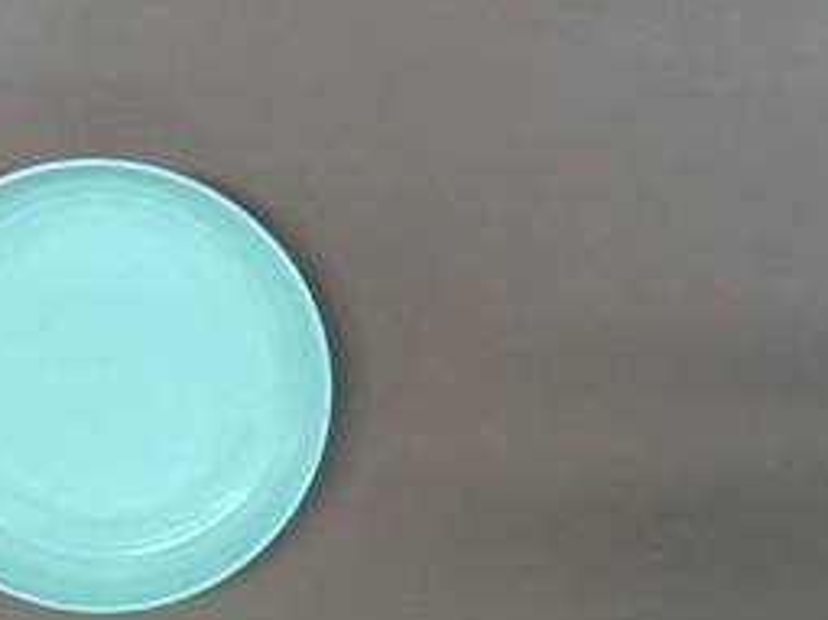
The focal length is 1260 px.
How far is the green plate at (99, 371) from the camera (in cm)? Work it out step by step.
True span ≈ 19.9 cm
Edges: (99, 160), (99, 611)
Span in pixels = 611 - 160 = 451 px
Depth = focal length × true span / span in pixels = 1260 × 19.9 / 451 = 55.6 cm
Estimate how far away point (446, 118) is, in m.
0.55
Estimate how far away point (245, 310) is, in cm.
54.8
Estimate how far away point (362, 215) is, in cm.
55.1
